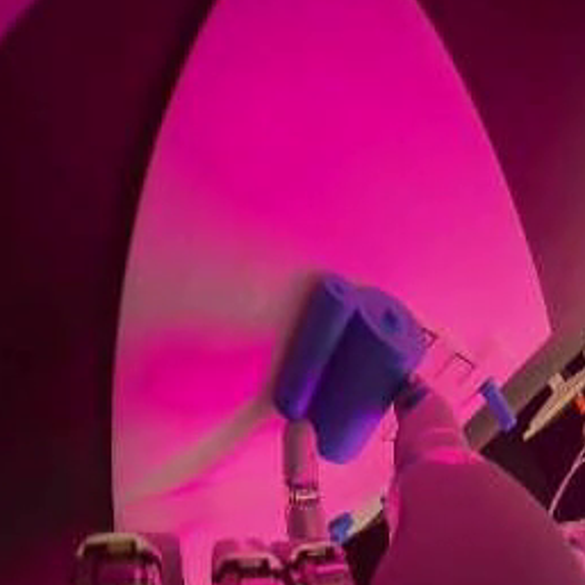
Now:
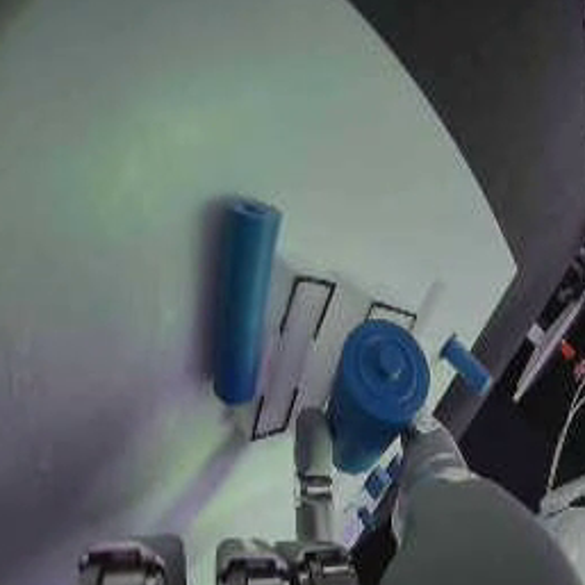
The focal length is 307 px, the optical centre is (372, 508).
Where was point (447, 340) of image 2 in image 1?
[485, 380]
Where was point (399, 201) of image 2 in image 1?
[484, 284]
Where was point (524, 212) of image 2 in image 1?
[567, 294]
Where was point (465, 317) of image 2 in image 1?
[502, 365]
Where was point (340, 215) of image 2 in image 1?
[449, 288]
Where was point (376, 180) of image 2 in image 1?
[476, 271]
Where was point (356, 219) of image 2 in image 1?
[456, 292]
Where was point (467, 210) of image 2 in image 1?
[525, 292]
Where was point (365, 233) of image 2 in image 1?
[458, 301]
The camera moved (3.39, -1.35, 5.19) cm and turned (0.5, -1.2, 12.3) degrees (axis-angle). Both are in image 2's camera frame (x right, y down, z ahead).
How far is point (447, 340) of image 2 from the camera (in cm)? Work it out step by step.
Same point in image 1: (485, 380)
Lens distortion: too large to triangulate
Estimated depth ≈ 22.4 cm
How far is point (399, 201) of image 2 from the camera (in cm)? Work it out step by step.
Same point in image 1: (484, 284)
Lens distortion: too large to triangulate
Estimated depth ≈ 10.4 cm
